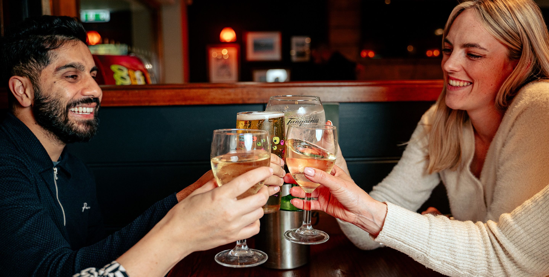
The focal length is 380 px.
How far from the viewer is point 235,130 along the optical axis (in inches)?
28.7

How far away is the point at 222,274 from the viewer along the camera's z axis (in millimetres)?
933

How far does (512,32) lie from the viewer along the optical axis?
1183mm

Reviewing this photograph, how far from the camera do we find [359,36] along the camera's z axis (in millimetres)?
6000

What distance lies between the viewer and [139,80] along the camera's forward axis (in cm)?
214

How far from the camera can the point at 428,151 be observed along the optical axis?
1.41 m

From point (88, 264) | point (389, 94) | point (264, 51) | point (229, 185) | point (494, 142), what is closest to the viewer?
point (229, 185)

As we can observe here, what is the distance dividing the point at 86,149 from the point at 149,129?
0.32 m

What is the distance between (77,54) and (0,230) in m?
0.64

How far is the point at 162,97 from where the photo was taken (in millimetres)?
1800

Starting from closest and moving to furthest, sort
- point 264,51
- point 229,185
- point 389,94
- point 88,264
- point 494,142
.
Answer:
point 229,185 → point 88,264 → point 494,142 → point 389,94 → point 264,51

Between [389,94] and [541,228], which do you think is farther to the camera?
[389,94]

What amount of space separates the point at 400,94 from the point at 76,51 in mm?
1398

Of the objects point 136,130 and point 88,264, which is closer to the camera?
point 88,264

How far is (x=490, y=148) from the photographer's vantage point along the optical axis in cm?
125

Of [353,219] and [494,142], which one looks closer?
[353,219]

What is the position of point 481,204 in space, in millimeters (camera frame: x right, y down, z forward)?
(699, 224, 1286)

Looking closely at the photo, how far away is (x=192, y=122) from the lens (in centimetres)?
185

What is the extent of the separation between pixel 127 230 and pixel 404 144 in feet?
3.50

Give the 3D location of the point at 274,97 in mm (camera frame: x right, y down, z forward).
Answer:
(0, -104, 974)

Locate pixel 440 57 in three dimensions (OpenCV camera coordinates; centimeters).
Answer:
(266, -130, 609)

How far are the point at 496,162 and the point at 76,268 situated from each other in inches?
47.4

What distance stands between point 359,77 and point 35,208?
17.4 ft
